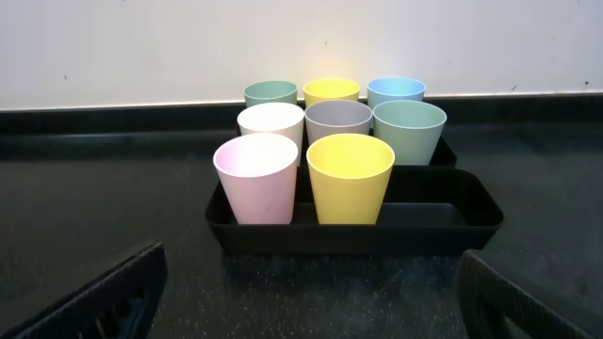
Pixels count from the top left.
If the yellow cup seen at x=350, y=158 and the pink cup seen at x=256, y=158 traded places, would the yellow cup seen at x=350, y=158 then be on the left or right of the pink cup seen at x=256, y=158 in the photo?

Left.

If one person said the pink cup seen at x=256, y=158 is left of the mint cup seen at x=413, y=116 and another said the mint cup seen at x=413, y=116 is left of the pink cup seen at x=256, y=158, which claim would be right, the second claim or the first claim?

The first claim.

